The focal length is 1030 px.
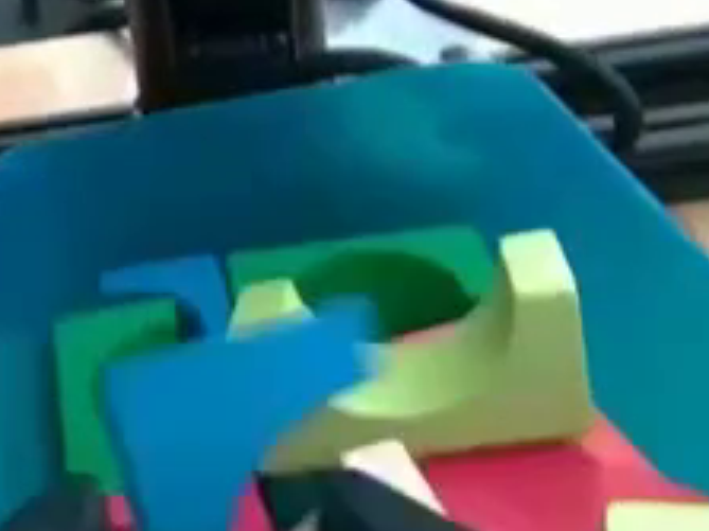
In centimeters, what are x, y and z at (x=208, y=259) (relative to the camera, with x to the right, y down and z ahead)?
(-3.5, -0.2, 24.8)

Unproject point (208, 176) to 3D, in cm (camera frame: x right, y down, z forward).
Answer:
(-3.5, -2.1, 24.6)

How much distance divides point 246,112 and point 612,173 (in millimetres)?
79

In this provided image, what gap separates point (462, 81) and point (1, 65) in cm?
25.6

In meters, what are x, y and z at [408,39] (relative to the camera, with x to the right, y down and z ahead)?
(0.016, -0.076, 0.372)

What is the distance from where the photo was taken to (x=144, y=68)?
28.1 cm

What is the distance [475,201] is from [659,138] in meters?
0.10

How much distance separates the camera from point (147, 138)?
0.24 m

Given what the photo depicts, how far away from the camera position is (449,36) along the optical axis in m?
0.37

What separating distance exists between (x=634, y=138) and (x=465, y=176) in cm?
7.6

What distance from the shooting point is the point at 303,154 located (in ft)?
0.82

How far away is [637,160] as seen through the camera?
1.044 feet

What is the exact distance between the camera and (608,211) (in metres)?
0.22

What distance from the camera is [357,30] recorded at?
14.97 inches

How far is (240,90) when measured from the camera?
0.918 feet

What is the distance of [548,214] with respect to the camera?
0.23 metres
